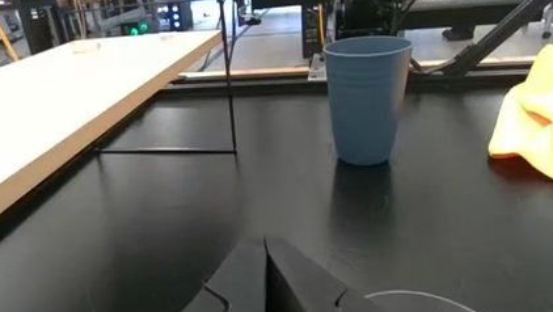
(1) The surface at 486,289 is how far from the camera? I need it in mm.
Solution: Approx. 302 mm.
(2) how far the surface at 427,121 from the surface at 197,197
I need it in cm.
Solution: Approx. 32.0 cm.
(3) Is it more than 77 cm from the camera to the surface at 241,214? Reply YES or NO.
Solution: NO.
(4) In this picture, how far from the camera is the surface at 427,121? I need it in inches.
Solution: Approx. 22.7 in.
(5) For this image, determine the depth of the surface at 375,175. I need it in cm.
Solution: Approx. 45.9 cm.
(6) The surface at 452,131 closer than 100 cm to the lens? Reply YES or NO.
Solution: YES.
